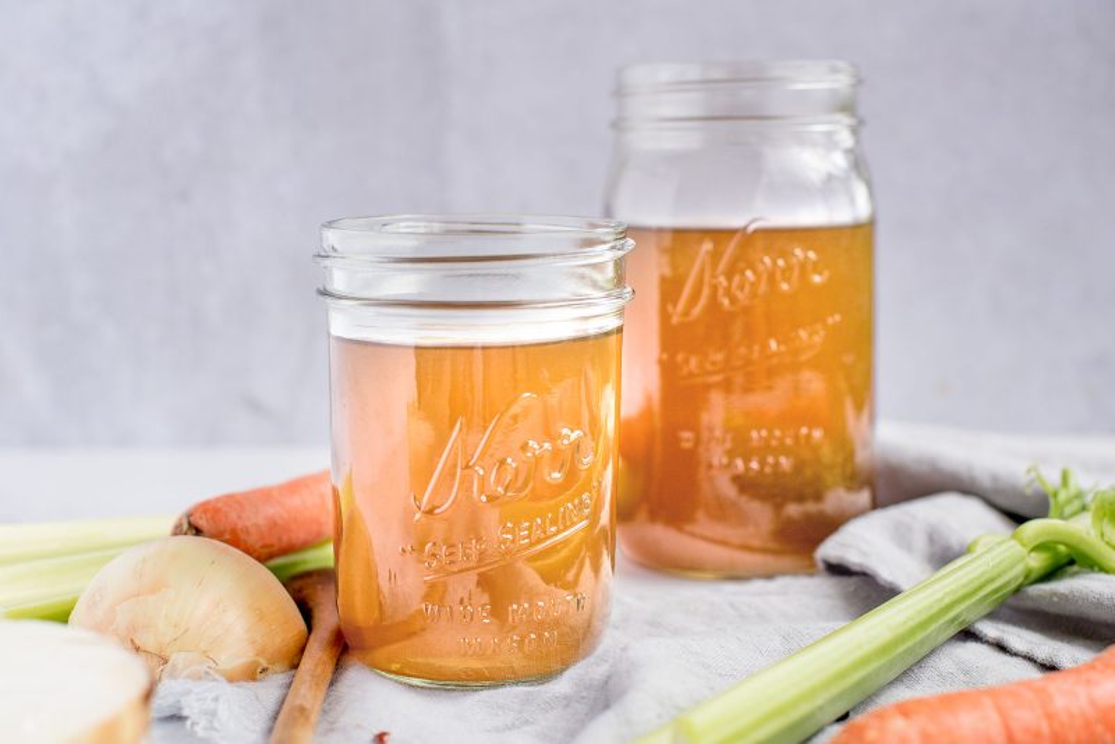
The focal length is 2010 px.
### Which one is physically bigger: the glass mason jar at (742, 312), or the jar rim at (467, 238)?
glass mason jar

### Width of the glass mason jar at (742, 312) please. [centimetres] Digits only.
8

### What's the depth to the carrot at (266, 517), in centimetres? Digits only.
64

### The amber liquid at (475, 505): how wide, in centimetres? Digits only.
8

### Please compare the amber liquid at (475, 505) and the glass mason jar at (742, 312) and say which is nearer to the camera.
amber liquid

